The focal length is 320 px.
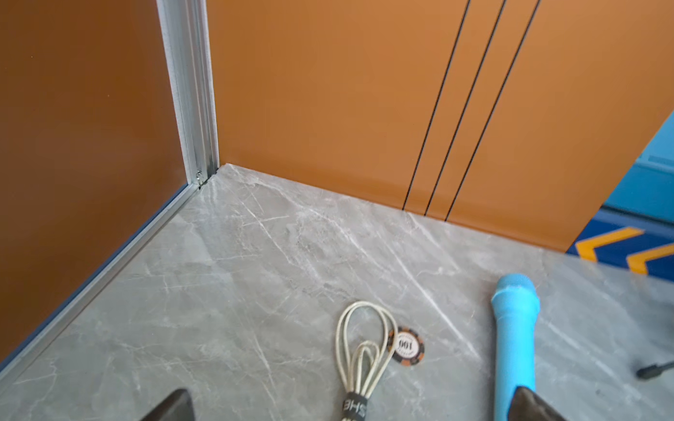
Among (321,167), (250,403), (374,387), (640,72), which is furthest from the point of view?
(321,167)

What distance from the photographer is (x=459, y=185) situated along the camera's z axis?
49.2 cm

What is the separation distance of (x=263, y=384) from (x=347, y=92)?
0.35m

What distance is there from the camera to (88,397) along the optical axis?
263mm

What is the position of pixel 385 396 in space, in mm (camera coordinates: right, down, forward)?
(45, 159, 290)

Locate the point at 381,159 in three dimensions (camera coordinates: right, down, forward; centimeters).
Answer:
(7.0, -7.2, 49.7)

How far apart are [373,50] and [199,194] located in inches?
11.71

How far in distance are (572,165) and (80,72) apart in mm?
585

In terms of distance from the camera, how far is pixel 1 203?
279 mm

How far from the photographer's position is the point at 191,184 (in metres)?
0.52

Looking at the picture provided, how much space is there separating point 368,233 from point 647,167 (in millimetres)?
386

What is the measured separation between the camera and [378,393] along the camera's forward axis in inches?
11.49

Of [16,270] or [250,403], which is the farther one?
[16,270]

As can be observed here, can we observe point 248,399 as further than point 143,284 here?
No

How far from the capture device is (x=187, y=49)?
447mm

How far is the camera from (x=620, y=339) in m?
0.37

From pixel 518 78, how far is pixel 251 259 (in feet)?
1.27

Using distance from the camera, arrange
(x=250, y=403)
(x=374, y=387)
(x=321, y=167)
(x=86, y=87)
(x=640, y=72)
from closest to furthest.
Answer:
1. (x=250, y=403)
2. (x=374, y=387)
3. (x=86, y=87)
4. (x=640, y=72)
5. (x=321, y=167)

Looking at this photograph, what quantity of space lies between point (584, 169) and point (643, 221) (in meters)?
0.13

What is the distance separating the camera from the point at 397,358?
1.038ft

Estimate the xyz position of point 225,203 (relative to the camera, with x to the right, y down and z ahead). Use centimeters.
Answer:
(-15.5, -0.8, 46.2)

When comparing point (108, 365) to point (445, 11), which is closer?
point (108, 365)

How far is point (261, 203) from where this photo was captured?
0.47 metres
